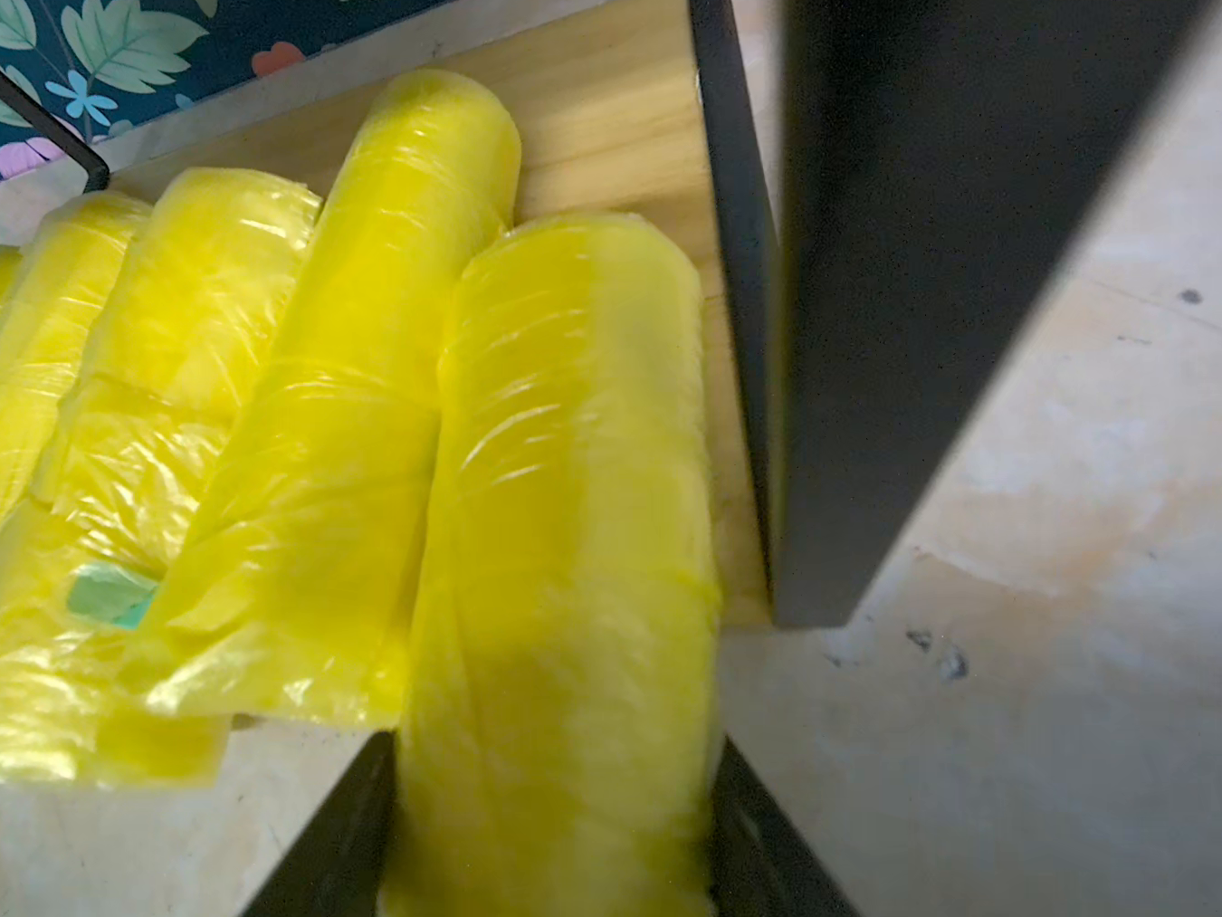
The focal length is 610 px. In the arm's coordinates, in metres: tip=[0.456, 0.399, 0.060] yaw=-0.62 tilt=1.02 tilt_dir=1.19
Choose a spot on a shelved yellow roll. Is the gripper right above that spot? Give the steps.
Shelved yellow roll: pixel (547, 852)
Where the gripper would land: (534, 760)
Offset right in the picture ~ 0.008 m
Offset up in the picture ~ -0.009 m
Picture right, in the arm's axes = (cos(yaw), sin(yaw)) = (cos(-0.62), sin(-0.62)) = (0.814, -0.581)
Picture up, in the arm's axes = (-sin(yaw), cos(yaw)) = (0.581, 0.814)
Move = offset right * picture right + offset up * picture up = 0.008 * (0.814, -0.581) + (-0.009) * (0.581, 0.814) = (0.001, -0.012) m
Target = tip + move = (0.456, 0.399) + (0.001, -0.012) = (0.457, 0.387) m
Length of the move = sqrt(0.001**2 + (-0.012)**2) = 0.012 m
Lined up (within 0.02 m)? 0.012 < 0.02, so yes
